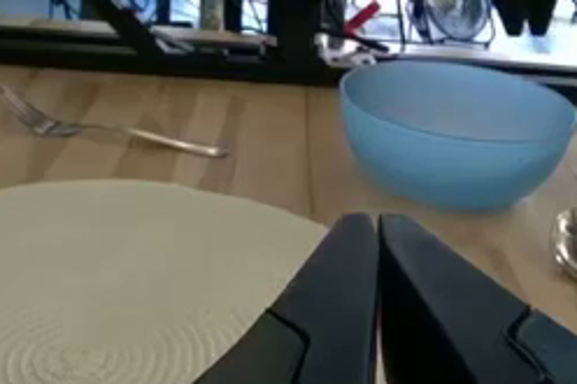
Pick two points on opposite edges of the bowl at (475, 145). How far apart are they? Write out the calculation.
Actual size ≈ 14.7 cm
Opposite edges: (346, 127), (566, 145)
Apparent size = √((566 - 346)² + (145 - 127)²) = 221 px
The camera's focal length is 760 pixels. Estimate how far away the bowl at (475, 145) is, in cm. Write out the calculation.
Distance = focal length · actual size / apparent size = 760 · 14.7 / 221 = 50.6 cm
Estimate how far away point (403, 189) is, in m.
0.533
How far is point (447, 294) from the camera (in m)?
0.079
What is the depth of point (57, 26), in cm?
81.5
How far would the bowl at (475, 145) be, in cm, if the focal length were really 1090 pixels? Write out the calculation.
Distance = focal length · actual size / apparent size = 1090 · 14.7 / 221 = 72.5 cm
